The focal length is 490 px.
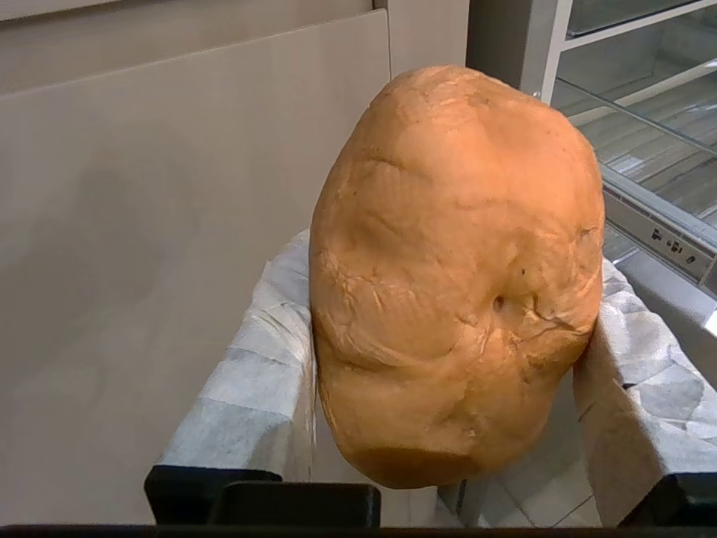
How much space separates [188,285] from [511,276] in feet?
0.962

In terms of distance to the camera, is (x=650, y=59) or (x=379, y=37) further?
(x=650, y=59)

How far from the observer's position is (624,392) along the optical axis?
0.091 m

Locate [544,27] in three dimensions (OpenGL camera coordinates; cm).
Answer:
(13.7, 17.8, -34.8)

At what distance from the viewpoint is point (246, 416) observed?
0.091 meters

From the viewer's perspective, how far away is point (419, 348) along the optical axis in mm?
102

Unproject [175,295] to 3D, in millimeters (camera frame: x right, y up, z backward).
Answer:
(-127, -19, -352)

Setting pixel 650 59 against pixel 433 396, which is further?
pixel 650 59

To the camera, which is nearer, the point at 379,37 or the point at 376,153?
the point at 376,153

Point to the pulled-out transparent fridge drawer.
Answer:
(712, 187)

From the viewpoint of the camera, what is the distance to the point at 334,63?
320mm

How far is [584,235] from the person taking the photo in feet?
0.335

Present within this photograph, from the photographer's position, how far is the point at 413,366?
0.104 meters

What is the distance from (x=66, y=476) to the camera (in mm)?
388

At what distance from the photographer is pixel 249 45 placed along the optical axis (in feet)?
0.954

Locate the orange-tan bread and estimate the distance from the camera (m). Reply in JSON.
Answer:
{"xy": [454, 225], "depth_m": 0.095}

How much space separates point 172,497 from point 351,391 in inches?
1.69

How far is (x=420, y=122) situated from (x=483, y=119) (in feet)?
0.046

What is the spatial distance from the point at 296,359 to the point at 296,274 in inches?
1.16
